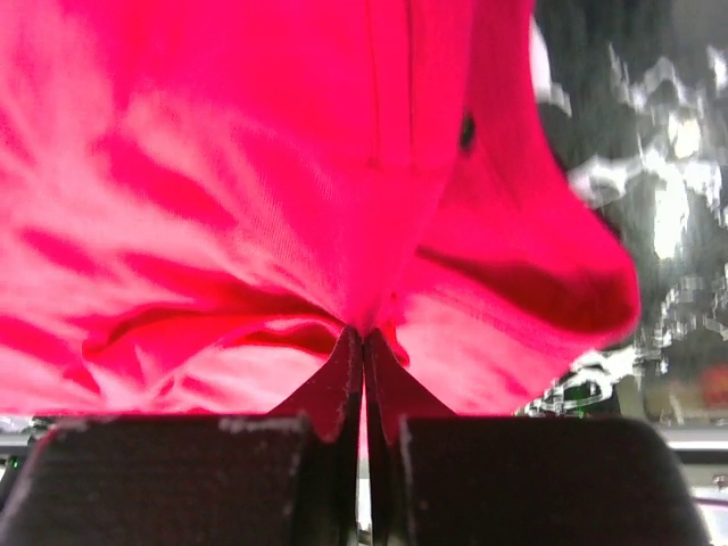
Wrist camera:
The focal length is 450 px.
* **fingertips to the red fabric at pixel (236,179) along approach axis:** 1 cm
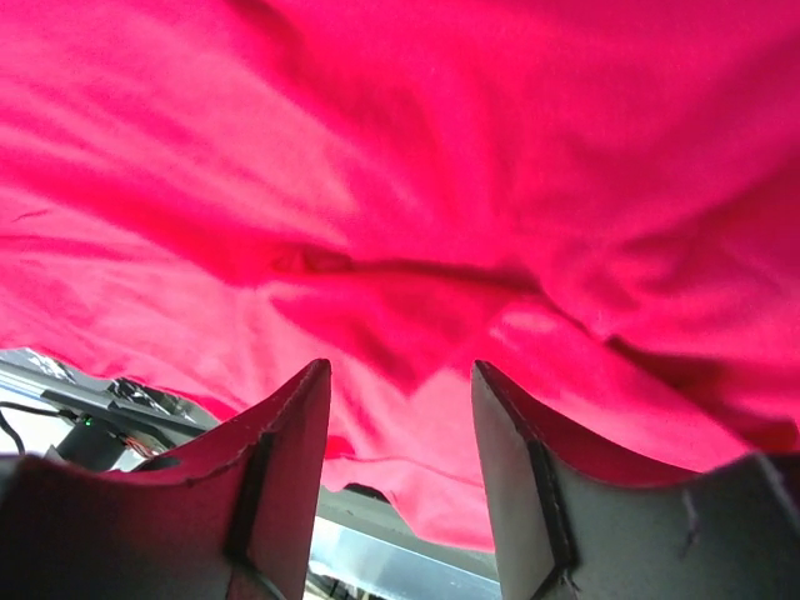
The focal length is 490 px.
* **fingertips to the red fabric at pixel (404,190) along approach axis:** 4 cm
